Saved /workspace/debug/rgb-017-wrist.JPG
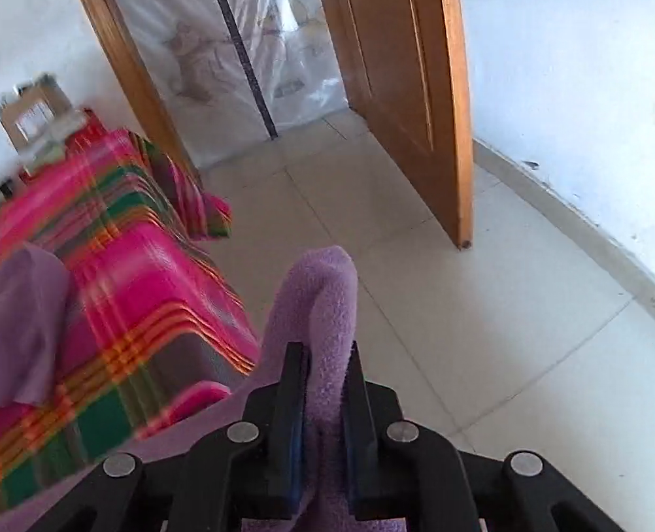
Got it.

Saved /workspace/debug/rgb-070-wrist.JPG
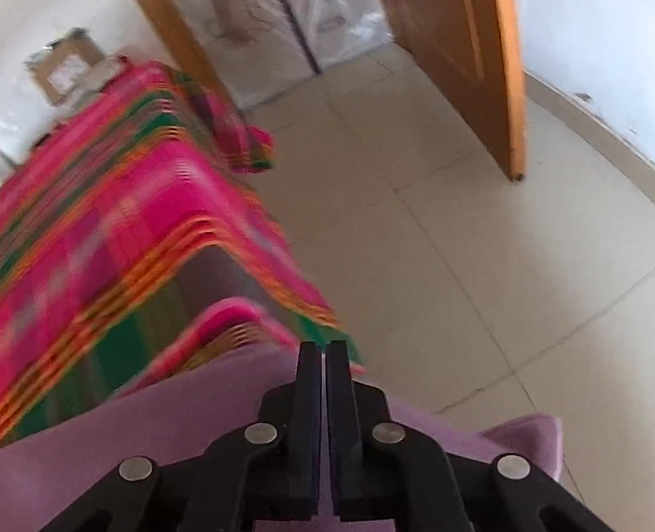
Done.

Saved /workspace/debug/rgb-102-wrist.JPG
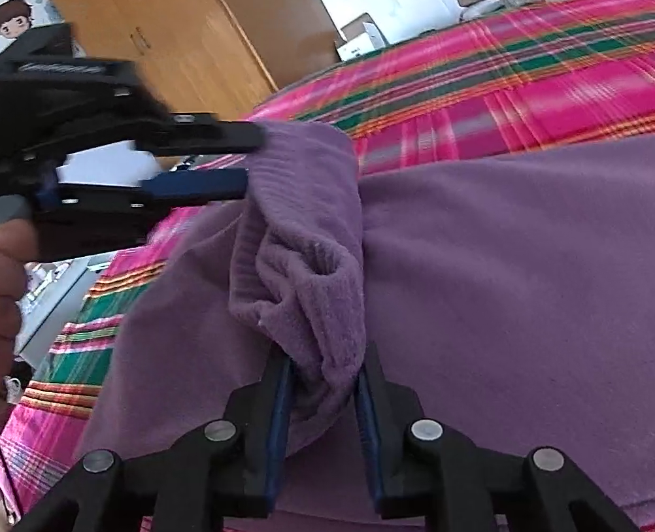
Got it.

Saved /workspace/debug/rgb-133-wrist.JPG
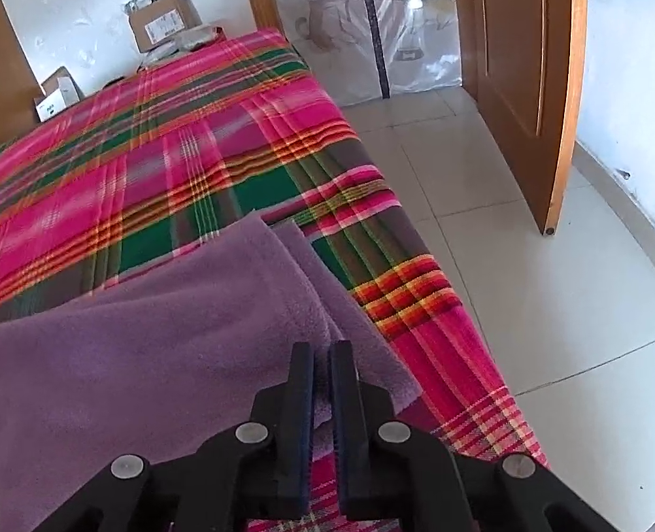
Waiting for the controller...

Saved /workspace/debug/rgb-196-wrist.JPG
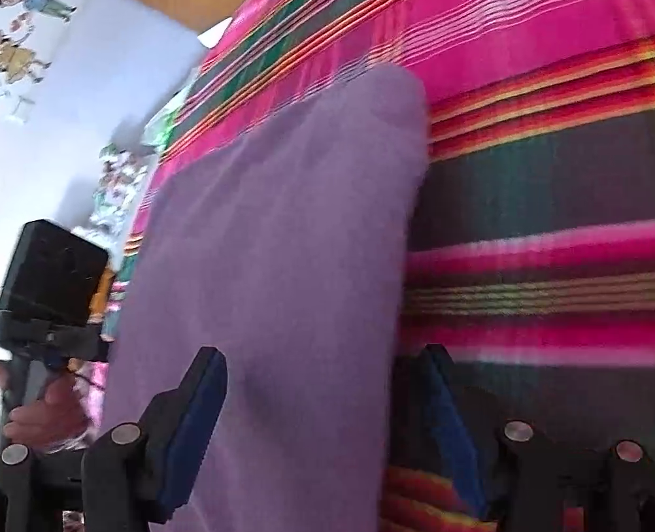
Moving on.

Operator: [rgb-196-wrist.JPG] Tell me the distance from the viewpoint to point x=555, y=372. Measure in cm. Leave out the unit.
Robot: 9.9
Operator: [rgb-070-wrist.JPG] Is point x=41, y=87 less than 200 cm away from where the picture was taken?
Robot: yep
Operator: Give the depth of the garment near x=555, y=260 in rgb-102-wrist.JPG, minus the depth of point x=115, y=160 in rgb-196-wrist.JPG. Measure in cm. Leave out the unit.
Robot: -123.7
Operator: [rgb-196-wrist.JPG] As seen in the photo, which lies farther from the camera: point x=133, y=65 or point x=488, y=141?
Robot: point x=133, y=65
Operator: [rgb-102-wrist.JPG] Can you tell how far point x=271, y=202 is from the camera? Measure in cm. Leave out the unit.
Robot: 15.4
